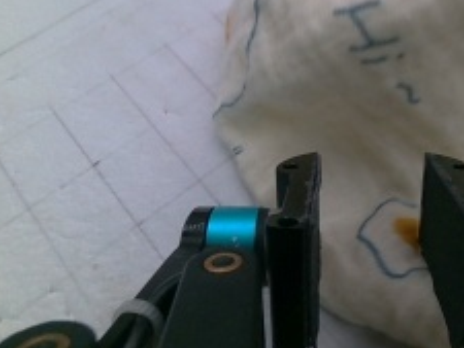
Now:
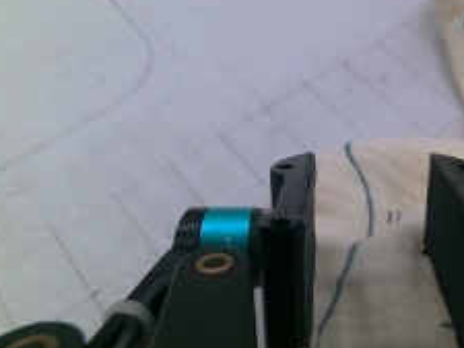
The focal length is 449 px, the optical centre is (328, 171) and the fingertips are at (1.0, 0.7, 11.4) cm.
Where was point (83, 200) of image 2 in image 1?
[80, 81]
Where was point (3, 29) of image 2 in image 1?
out of view
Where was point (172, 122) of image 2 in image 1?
[165, 6]
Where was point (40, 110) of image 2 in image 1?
[33, 1]
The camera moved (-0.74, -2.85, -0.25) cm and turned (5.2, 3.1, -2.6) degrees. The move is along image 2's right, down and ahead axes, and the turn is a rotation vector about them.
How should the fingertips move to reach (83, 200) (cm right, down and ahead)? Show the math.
Same point in image 1: (80, 81)
Lens distortion: small
Corrected for the turn = (80, 81) rotated by (-5.2, -3.1, 2.6) degrees = (55, 109)
Shift in y = 109 - 200 = -91 px
Pixels from centre = 109 - 171 = -62 px
Depth = (focal length × move down - pixels from centre × move ahead) / shift = (449 × (-2.85) - (-62) × (-0.25)) / (-91) = (-1279.65 - 15.5) / (-91) = -1295.15 / (-91) = 14.2 cm
Right of the camera = (x - centre x) × depth / focal length = (83 - 328) × 14.2 / 449 = -7.7 cm
Down from the camera = (y - centre y) × depth / focal length = (200 - 171) × 14.2 / 449 = 0.9 cm
From the fingertips = (right, down, depth) - fingertips = (-7.7, 0.9, 14.2) - (1.0, 0.7, 11.4) = (-8.7, 0.2, 2.8) cm
Between the fingers? no
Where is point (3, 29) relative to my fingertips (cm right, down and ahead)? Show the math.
Same point in image 1: out of view, so can't triangulate
Depth by eye ≈ 17.4 cm
Right of the camera = (x - centre x) × depth / focal length = (3 - 328) × 17.4 / 449 = -12.6 cm
Down from the camera = (y - centre y) × depth / focal length = (29 - 171) × 17.4 / 449 = -5.5 cm
From the fingertips = (right, down, depth) - fingertips = (-12.6, -5.5, 17.4) - (1.0, 0.7, 11.4) = (-13.6, -6.2, 6.0) cm
Between the fingers? no
